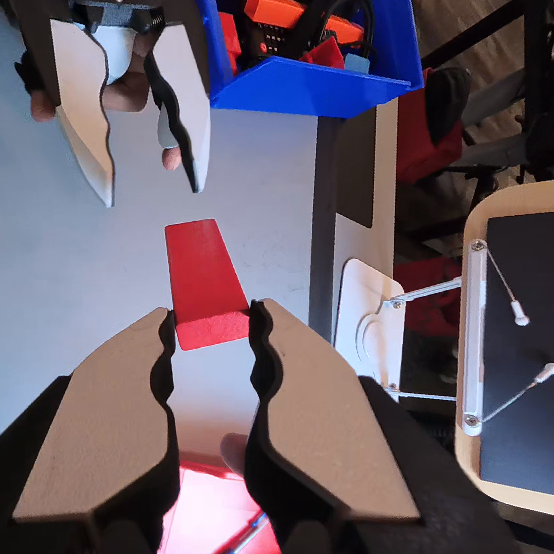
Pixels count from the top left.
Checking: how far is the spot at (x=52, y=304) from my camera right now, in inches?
10.7 inches
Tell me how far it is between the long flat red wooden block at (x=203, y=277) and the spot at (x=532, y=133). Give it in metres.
1.874 metres
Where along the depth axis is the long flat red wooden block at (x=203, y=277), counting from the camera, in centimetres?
15.6 centimetres
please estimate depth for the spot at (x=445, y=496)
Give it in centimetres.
6.5 centimetres
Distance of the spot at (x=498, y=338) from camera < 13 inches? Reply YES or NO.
NO
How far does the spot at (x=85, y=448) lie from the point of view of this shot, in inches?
2.5 inches
